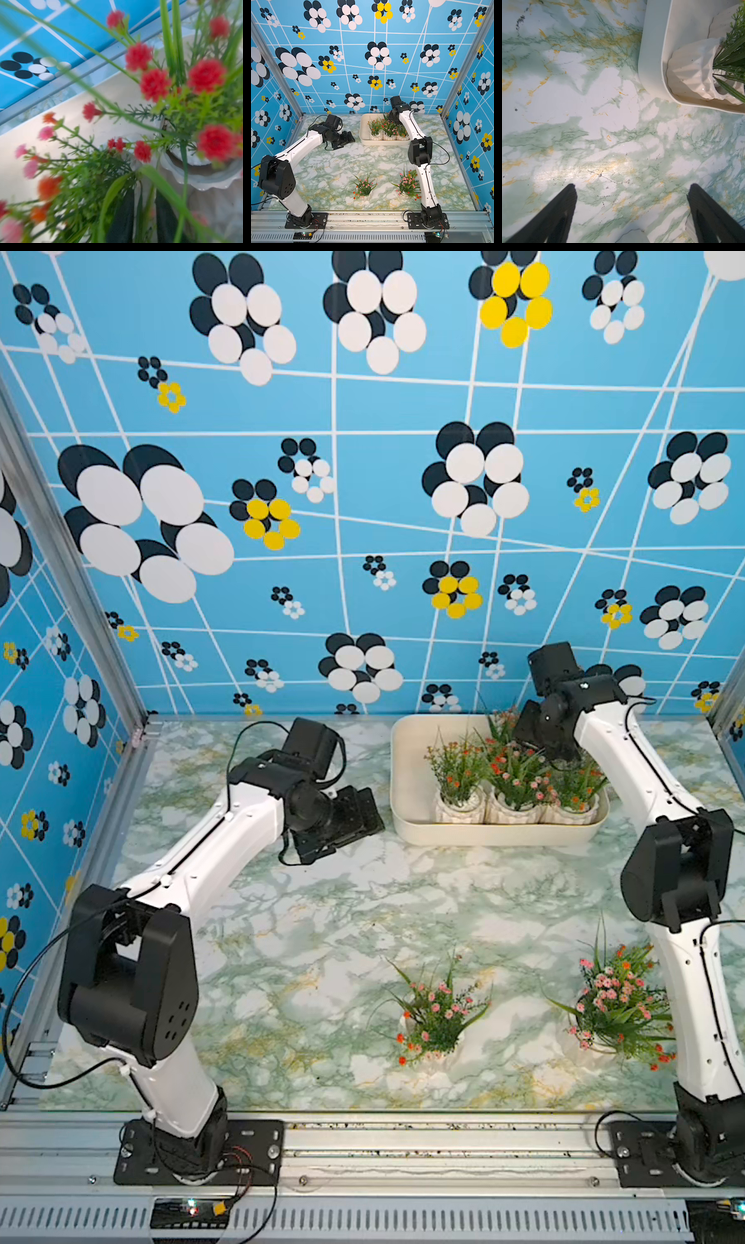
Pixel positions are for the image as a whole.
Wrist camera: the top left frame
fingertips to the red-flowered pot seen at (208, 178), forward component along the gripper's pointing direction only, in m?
0.019m
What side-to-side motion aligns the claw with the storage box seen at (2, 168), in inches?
Left 8.7in
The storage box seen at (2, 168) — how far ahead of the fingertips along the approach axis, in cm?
9.7cm
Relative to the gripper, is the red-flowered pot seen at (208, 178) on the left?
No
